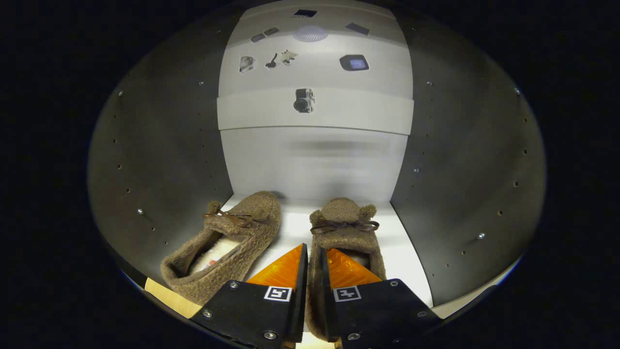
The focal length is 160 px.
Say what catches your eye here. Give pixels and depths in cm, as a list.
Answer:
- pale back panel (315,160): 26.8 cm

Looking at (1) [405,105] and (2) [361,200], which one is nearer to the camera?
(1) [405,105]

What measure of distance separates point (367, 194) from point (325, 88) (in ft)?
0.759

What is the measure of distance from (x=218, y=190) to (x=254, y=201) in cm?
10.5

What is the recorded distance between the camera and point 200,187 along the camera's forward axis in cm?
20.9

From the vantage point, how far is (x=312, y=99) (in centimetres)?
21.6

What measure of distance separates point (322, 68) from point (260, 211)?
25.9cm

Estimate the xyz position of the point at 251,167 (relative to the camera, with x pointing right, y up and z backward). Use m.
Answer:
(-0.120, 0.028, -0.284)

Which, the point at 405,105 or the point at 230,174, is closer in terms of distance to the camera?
the point at 405,105

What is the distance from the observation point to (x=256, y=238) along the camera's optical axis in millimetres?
154

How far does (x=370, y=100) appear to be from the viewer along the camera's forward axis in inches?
8.18

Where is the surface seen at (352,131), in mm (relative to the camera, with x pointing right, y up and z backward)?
(61, 91, -236)

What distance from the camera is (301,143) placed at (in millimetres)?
254

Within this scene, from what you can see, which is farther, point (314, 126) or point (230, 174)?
point (230, 174)

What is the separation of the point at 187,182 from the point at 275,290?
8.40 inches

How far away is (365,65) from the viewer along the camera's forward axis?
179 mm

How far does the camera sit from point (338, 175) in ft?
0.923

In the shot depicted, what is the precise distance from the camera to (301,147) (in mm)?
257
